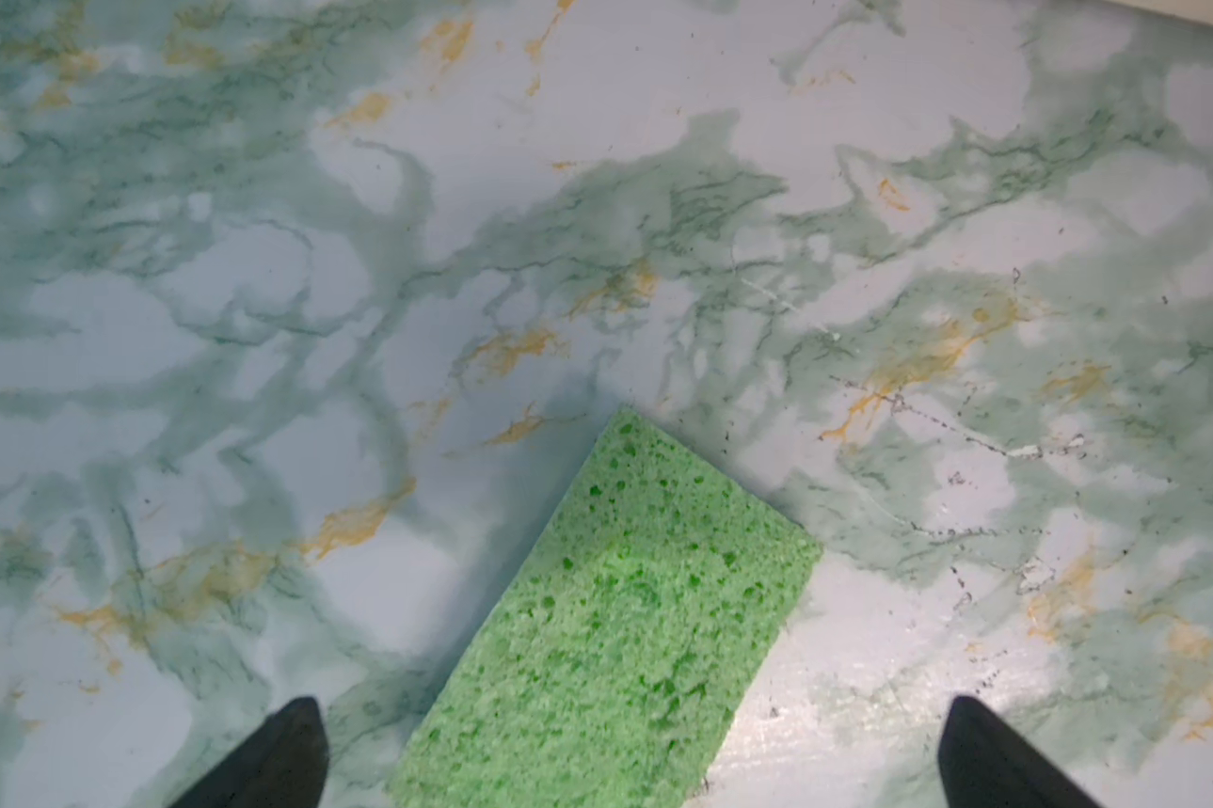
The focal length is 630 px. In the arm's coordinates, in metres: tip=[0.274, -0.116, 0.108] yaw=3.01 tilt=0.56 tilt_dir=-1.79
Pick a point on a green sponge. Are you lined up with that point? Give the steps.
Green sponge: pixel (562, 747)
Where the gripper would land: (606, 595)
Gap right in the image: about -0.012 m
Gap up in the image: about -0.038 m
Image right, in the arm's axes = (cos(yaw), sin(yaw)) = (cos(3.01), sin(3.01)) = (-0.991, 0.131)
Image up, in the arm's axes = (-sin(yaw), cos(yaw)) = (-0.131, -0.991)
Move = gap right * image right + gap up * image up = -0.012 * (-0.991, 0.131) + (-0.038) * (-0.131, -0.991) = (0.017, 0.036) m
Goal = tip + move = (0.274, -0.116) + (0.017, 0.036) = (0.291, -0.080) m
Distance to move = sqrt(0.017^2 + 0.036^2) = 0.040 m
Lined up (within 0.02 m)? 0.040 >= 0.02, so no
